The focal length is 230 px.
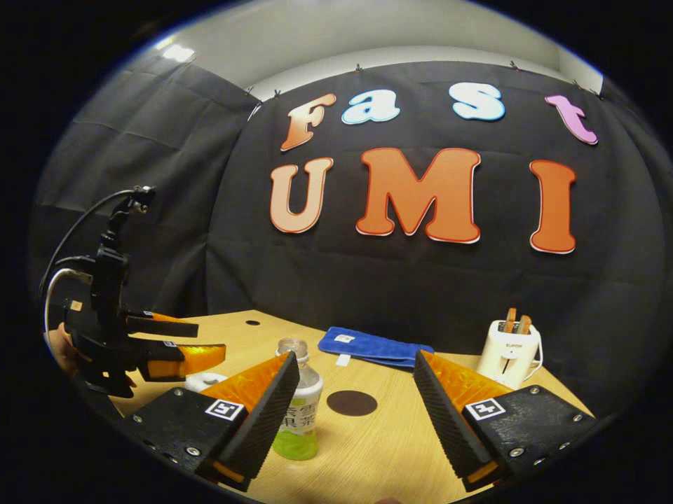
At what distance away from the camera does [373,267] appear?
25.87 inches

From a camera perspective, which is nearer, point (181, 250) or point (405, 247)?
point (405, 247)

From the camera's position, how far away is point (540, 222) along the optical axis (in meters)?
0.413

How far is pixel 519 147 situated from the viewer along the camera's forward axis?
0.430 m

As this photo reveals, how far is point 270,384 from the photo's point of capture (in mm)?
98

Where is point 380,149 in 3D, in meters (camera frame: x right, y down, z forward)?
(0.136, -0.383, 0.656)

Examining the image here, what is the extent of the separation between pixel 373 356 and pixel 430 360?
0.462m

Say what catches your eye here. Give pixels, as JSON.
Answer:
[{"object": "white teacup lid", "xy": [205, 380]}, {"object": "bench", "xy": [381, 435]}]

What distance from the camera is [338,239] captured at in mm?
717

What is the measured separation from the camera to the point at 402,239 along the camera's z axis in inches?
24.36

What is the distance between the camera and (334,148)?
0.749 meters

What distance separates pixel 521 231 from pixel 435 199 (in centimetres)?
26.8

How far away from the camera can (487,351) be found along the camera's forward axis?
34.4 cm

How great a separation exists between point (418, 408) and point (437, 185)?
2.056ft

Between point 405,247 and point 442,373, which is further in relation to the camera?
point 405,247

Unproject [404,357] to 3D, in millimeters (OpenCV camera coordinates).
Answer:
(170, 306, 497)

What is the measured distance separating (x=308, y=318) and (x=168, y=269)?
27.35 inches
